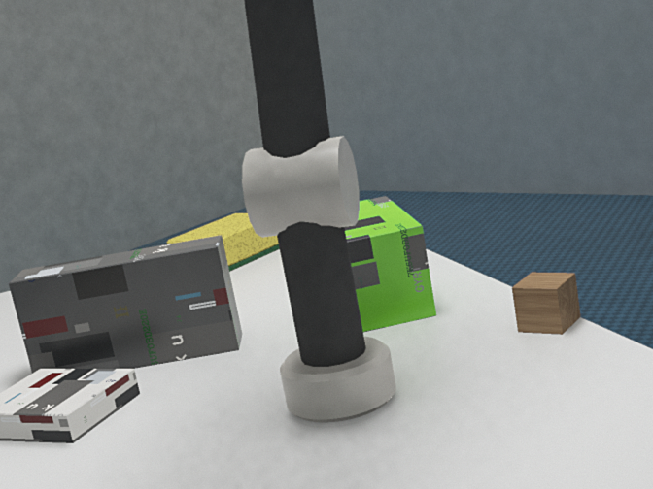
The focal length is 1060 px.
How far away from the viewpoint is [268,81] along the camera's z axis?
68.3 cm

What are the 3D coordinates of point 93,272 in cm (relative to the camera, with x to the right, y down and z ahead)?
(-19.0, 2.3, 86.5)

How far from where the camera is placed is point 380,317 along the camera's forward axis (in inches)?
34.24

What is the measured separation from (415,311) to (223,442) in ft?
0.76

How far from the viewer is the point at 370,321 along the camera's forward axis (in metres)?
0.87

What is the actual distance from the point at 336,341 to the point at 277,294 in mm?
322

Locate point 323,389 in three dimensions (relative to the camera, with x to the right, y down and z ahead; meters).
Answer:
(-0.002, 0.096, 0.698)

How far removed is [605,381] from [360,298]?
23.7 centimetres

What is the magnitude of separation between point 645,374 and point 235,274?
1.751ft

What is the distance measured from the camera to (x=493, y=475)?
59.5 centimetres

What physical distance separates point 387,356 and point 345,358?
0.03m

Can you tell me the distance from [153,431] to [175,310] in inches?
5.80

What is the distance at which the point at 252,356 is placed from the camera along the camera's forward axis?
2.830 ft

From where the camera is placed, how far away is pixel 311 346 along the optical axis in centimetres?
71.0

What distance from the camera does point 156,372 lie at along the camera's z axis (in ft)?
2.85

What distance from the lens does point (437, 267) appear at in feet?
3.33

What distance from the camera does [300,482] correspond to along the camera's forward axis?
2.068 ft

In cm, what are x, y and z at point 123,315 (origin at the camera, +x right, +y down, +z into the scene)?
(-16.7, 5.9, 87.4)
